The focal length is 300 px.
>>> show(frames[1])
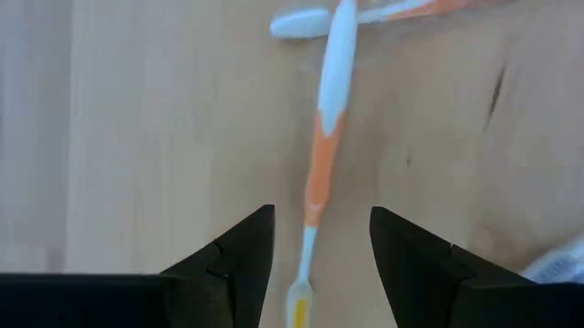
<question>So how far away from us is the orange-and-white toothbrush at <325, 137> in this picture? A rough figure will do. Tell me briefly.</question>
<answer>Maybe 155 millimetres.</answer>
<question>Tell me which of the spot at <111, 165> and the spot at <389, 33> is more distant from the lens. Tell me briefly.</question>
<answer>The spot at <111, 165>, it's more distant.</answer>
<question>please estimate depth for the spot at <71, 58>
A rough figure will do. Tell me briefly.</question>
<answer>It's roughly 176 millimetres from the lens.</answer>
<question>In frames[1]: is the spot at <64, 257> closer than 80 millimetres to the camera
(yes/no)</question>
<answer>no</answer>
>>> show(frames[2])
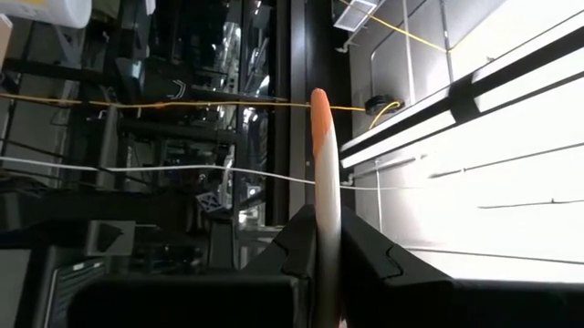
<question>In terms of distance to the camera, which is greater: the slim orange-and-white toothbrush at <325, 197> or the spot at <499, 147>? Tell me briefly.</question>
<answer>I think the spot at <499, 147>.</answer>
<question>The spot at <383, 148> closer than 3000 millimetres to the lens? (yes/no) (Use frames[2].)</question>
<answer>yes</answer>
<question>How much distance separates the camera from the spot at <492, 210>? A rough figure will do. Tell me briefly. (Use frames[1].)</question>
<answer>152 millimetres, roughly.</answer>
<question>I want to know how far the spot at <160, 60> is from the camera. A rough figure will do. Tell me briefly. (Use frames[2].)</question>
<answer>2932 millimetres.</answer>
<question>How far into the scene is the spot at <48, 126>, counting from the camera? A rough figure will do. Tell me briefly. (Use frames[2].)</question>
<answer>Estimated at 2445 millimetres.</answer>
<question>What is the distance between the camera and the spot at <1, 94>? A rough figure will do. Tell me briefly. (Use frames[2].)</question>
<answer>Its depth is about 1895 millimetres.</answer>
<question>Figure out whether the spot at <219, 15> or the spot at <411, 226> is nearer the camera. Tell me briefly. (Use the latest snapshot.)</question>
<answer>The spot at <411, 226> sits closer.</answer>
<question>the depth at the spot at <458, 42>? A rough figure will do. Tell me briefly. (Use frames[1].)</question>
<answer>About 147 millimetres.</answer>
